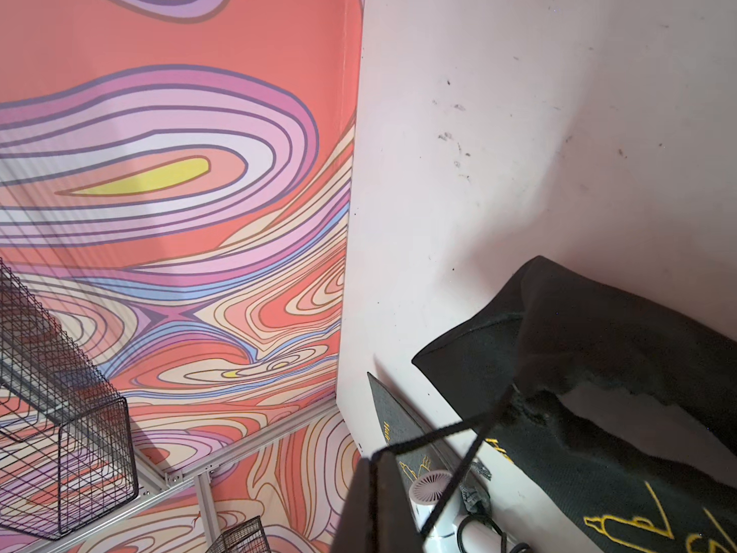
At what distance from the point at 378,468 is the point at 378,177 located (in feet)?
1.204

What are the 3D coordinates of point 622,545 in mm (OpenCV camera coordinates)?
(151, 149, 195)

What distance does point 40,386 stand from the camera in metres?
0.462

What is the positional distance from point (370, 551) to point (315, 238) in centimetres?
52.8

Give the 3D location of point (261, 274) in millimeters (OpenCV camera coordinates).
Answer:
(-177, -2, 573)

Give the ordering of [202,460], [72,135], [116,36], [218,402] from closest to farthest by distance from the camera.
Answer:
[116,36], [72,135], [218,402], [202,460]

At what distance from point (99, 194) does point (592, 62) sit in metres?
0.465

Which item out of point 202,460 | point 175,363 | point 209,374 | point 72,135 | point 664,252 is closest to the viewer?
point 664,252

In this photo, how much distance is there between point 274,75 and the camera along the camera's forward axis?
0.384m

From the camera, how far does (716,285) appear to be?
15.9 centimetres

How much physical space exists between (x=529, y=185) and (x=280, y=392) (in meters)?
0.789

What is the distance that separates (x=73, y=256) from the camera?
41.8 centimetres

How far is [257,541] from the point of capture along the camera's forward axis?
0.772 m

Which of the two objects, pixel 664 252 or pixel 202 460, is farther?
pixel 202 460

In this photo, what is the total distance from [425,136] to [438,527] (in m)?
0.421

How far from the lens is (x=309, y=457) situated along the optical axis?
3.052 ft

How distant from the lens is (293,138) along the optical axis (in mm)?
441

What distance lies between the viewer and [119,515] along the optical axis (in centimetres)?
81.1

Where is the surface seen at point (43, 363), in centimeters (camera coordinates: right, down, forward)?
(-42.2, 10.6, 45.7)

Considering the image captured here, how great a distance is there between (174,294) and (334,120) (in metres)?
0.334

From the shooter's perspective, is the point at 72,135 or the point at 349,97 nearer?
the point at 72,135

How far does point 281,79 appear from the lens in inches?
15.36
